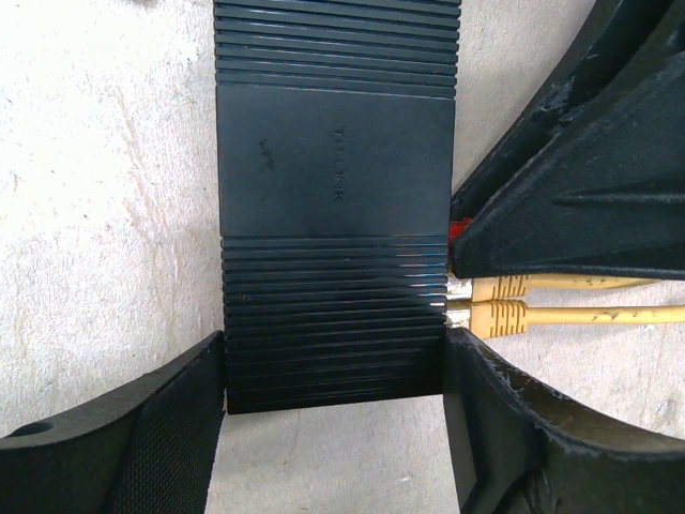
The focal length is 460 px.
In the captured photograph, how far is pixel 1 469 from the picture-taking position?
4.8 cm

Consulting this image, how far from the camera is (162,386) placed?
95mm

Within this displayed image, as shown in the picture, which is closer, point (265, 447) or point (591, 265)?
point (591, 265)

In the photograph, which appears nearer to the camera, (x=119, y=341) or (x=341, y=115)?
(x=341, y=115)

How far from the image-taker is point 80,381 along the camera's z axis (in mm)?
144

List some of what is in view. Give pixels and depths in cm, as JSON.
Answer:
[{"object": "tabletop", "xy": [36, 161], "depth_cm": 13.2}, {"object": "switch", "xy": [334, 205], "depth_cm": 12.4}]

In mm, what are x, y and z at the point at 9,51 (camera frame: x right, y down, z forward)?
(-88, -54, 126)

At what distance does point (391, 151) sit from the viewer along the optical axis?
0.125 meters

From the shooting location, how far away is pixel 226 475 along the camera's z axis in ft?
0.526

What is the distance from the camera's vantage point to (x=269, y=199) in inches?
4.74

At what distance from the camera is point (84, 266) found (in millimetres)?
139

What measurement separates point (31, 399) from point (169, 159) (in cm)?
8.3

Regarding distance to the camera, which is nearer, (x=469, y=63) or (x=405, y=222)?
(x=405, y=222)

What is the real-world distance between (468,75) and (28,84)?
0.132 metres

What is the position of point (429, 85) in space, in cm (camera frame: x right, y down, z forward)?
(2.4, -4.7, 12.4)

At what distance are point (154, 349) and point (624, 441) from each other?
0.131 meters

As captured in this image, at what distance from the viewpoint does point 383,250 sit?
0.422 feet
